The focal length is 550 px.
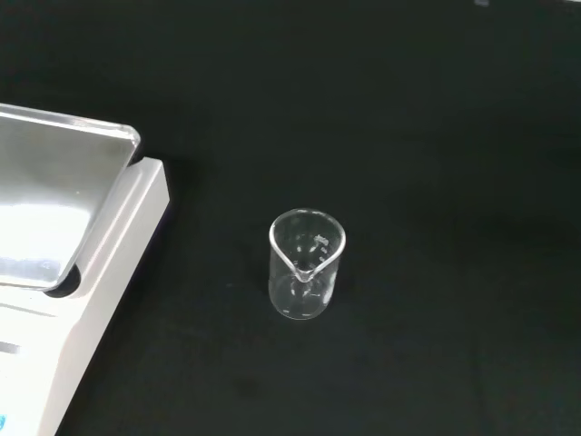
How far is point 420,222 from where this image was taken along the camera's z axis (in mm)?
500

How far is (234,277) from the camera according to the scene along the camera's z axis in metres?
0.45

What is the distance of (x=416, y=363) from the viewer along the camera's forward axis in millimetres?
413

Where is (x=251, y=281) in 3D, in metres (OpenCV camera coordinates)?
(-0.034, 0.051, 0.449)

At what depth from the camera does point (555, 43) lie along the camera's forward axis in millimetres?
706

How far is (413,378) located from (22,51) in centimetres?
53.4

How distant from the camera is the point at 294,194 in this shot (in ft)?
1.68

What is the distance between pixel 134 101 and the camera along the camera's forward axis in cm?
57.9

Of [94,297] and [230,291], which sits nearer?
[94,297]

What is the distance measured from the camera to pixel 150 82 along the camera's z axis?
1.969 feet

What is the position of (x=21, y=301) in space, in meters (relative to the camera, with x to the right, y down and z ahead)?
(-0.171, 0.052, 0.353)

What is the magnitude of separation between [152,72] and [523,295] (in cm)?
43.8

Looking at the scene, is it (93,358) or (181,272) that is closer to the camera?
(93,358)

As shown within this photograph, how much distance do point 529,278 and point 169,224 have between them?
0.31 meters

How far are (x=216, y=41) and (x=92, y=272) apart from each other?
1.236 ft

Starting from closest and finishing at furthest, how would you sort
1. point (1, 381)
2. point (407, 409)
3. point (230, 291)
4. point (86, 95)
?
point (1, 381)
point (407, 409)
point (230, 291)
point (86, 95)

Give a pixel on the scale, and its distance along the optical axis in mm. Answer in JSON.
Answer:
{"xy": [64, 272], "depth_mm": 355}

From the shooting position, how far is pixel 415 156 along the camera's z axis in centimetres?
55.6
